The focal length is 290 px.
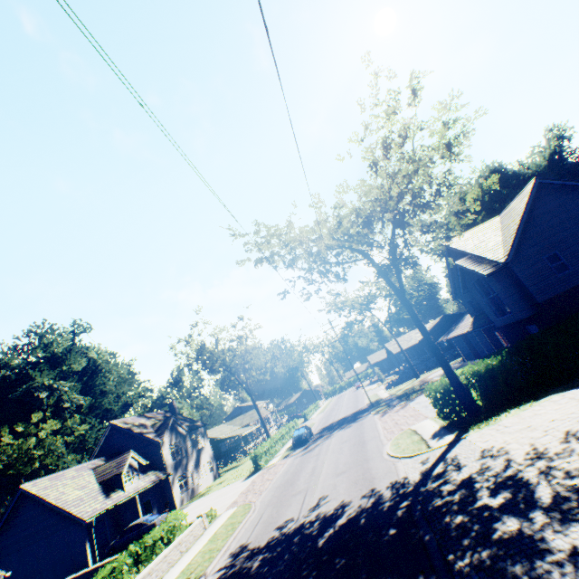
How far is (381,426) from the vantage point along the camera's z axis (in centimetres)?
2319

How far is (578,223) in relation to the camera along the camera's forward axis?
2019 cm

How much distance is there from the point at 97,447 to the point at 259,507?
2596 cm

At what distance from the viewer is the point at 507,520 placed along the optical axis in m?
7.05

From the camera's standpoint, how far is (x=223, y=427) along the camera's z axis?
62.5 metres

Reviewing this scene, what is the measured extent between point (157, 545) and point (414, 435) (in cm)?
1526

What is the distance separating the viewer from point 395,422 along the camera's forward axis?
21953 mm

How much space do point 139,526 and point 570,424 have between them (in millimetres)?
28285

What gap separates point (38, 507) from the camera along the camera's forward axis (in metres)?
22.8

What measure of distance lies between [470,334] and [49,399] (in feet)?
202

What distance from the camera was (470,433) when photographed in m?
13.5

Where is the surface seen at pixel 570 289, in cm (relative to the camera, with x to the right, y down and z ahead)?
(1863, 3, 1920)

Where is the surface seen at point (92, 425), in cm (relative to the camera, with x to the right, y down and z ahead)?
(-4070, 2816, 5988)

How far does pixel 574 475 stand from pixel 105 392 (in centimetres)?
7521

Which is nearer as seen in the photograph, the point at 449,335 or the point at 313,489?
the point at 313,489

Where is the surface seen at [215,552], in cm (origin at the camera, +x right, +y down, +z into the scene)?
(-347, 1238, 1364)

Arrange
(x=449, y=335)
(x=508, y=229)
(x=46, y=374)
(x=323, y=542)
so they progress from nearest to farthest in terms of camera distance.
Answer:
1. (x=323, y=542)
2. (x=508, y=229)
3. (x=449, y=335)
4. (x=46, y=374)

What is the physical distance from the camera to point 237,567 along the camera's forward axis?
11.4 m

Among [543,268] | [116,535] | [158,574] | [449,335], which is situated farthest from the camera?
[449,335]

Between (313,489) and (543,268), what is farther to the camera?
(543,268)

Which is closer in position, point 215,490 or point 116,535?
point 116,535

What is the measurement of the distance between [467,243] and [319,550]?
24.2 m

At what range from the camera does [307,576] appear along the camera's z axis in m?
8.71
